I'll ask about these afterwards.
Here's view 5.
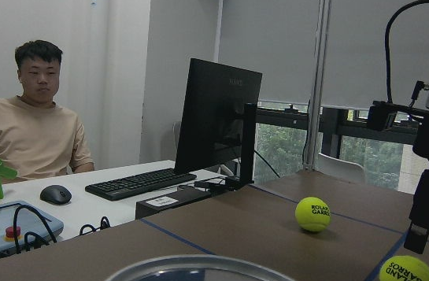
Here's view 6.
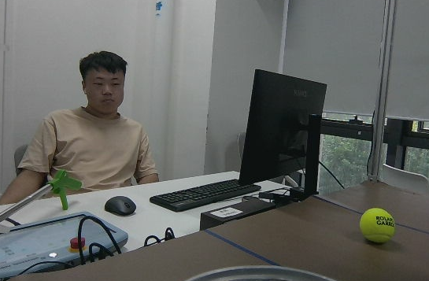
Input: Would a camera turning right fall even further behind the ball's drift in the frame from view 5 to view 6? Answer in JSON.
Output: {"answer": "no"}
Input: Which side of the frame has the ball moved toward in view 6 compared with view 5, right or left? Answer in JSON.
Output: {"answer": "right"}
